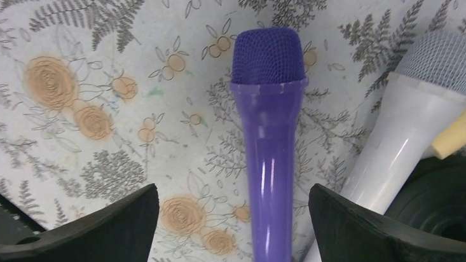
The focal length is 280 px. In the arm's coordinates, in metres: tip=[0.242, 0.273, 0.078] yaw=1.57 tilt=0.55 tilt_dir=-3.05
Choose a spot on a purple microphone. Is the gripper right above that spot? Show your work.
Purple microphone: pixel (271, 159)
Spot straight below the gripper: (239, 149)
Error right in the image ≈ 0.023 m
Error up in the image ≈ 0.006 m (measured parallel to the ground, though from here the point appears below the landing spot)
Image right, in the arm's axes = (cos(yaw), sin(yaw)) = (cos(1.57), sin(1.57)) = (0.001, 1.000)
Image up, in the arm's axes = (-sin(yaw), cos(yaw)) = (-1.000, 0.001)
Move = error right · image right + error up · image up = 0.023 · (0.001, 1.000) + 0.006 · (-1.000, 0.001) = (-0.006, 0.023) m
New position = tip + move = (0.242, 0.273) + (-0.006, 0.023) = (0.236, 0.296) m
Length of the move = √((-0.006)² + 0.023²) = 0.024 m
Lined up (within 0.02 m)? 0.024 ≥ 0.02, so no
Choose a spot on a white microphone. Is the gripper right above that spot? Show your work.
White microphone: pixel (407, 114)
Spot straight below the gripper: (239, 149)
Error right in the image ≈ 0.105 m
Error up in the image ≈ 0.035 m
Image right, in the arm's axes = (cos(yaw), sin(yaw)) = (cos(1.57), sin(1.57)) = (0.001, 1.000)
Image up, in the arm's axes = (-sin(yaw), cos(yaw)) = (-1.000, 0.001)
Move = error right · image right + error up · image up = 0.105 · (0.001, 1.000) + 0.035 · (-1.000, 0.001) = (-0.035, 0.105) m
New position = tip + move = (0.242, 0.273) + (-0.035, 0.105) = (0.207, 0.378) m
Length of the move = √((-0.035)² + 0.105²) = 0.111 m
Lined up (within 0.02 m)? 0.111 ≥ 0.02, so no
